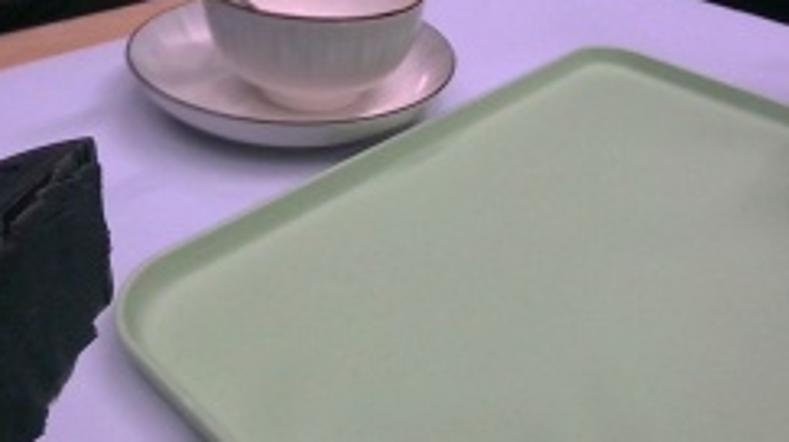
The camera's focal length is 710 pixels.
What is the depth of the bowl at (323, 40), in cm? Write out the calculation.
Real size ≈ 10.3 cm
Edges: (209, 27), (417, 27)
Size in pixels = 417 - 209 = 208 px
Depth = focal length × real size / size in pixels = 710 × 10.3 / 208 = 35.2 cm
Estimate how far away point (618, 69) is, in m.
0.477
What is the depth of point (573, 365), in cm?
24.8
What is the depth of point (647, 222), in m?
0.327
